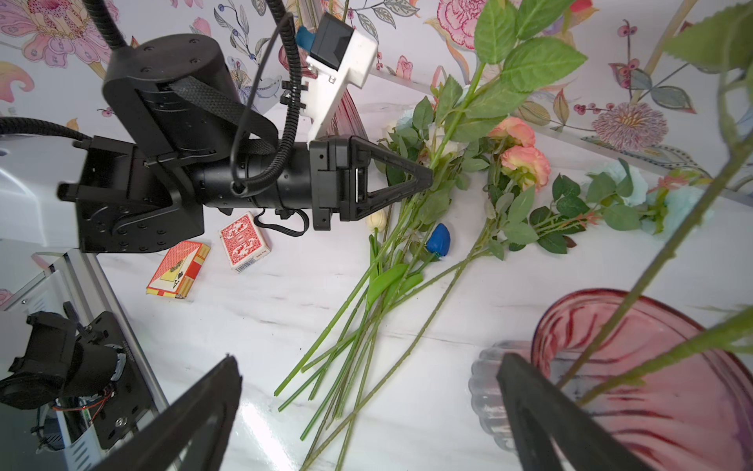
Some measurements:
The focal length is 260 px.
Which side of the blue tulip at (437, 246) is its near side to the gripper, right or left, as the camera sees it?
left

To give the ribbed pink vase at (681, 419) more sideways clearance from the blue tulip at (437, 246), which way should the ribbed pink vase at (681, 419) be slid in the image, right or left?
right

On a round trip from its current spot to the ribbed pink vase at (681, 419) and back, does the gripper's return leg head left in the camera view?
yes

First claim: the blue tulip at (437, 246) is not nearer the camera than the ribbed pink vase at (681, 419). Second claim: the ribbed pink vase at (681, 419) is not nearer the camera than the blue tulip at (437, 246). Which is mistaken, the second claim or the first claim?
the second claim

